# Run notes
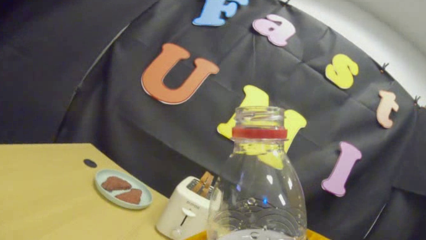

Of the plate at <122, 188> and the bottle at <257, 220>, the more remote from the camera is the plate.
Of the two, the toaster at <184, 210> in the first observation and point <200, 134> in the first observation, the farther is point <200, 134> in the first observation.
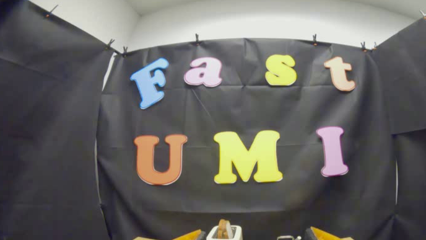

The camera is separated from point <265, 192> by 36.0 inches.
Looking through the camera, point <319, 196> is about 33.4 inches away.
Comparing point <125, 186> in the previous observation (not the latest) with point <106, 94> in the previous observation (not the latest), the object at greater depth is point <106, 94> in the previous observation (not the latest).
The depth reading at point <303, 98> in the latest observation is 41.9 inches.
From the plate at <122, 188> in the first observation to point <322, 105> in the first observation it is 37.9 inches.
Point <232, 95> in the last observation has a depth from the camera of 45.2 inches.
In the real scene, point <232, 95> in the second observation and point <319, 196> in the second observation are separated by 30.8 inches, point to point.
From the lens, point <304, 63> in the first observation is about 38.0 inches away.
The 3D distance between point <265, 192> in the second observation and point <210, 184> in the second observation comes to 11.2 inches.
